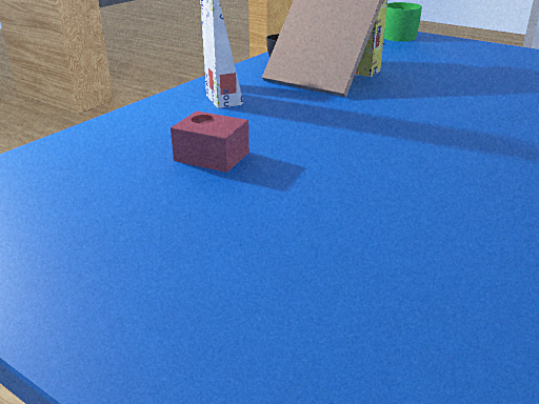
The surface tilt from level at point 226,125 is 0°.
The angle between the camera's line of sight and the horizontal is 31°.
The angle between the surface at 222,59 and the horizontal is 90°.
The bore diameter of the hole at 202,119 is 26 mm.
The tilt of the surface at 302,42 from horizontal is 46°.
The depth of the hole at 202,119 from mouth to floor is 5 mm.
